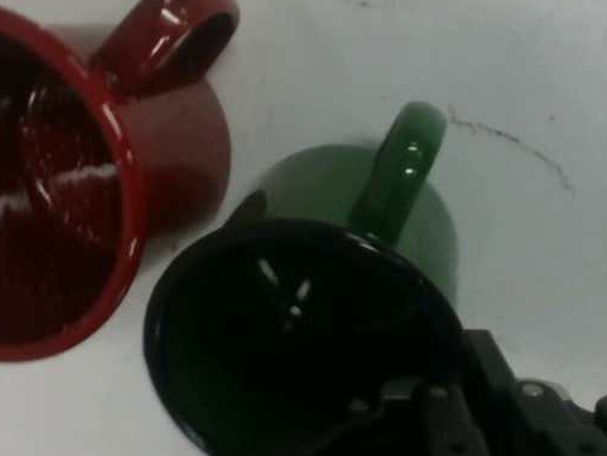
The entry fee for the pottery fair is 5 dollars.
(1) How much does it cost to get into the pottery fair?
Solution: 5 dollars
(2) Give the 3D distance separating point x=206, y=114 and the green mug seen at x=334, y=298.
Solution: 3.2 inches
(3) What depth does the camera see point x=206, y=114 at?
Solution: 10.1 inches
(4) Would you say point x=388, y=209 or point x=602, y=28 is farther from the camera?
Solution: point x=602, y=28
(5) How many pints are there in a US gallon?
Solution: There are 8 pints in a US gallon.
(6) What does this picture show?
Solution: A close view from above of a red mug and a green mug on a pale, marked surface, with part of a dark gripper at the lower right.
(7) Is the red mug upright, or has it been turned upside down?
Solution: The red mug is upright, with its open top facing the camera.
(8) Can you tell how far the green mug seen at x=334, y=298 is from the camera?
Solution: 8.9 inches
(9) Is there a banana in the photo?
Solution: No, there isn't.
